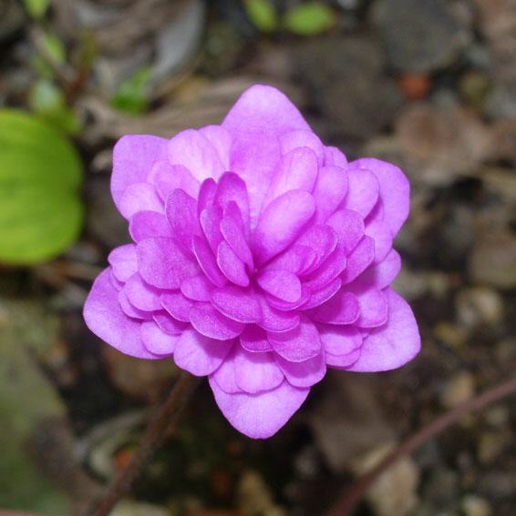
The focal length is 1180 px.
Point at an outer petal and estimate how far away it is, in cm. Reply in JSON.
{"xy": [260, 409], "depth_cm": 9.3}
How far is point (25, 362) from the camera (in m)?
0.130
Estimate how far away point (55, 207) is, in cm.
13.5
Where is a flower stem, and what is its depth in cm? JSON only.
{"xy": [149, 443], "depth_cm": 10.3}
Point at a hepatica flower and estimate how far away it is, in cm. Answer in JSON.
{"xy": [256, 260], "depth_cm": 9.3}
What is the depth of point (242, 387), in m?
0.092
